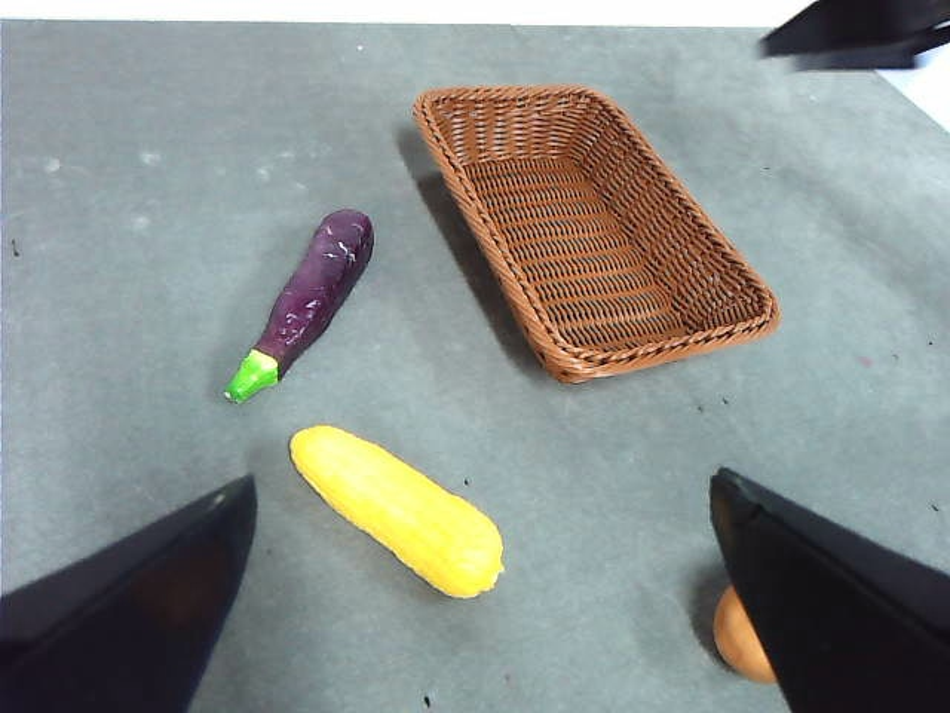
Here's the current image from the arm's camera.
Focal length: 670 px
How long do you think the yellow vegetable at x=443, y=538 is in inches? Just the number. 5.2
Which is at a greater distance from the camera, the eggplant or the basket? basket
Teleop here, how wide is the yellow vegetable at x=443, y=538 so I can set the jaws in inches? Just the number. 1.6
Is the eggplant more than 2 inches in width? True or false? false
Estimate depth: the yellow vegetable at x=443, y=538. I need it in inches. Just the number. 13.4
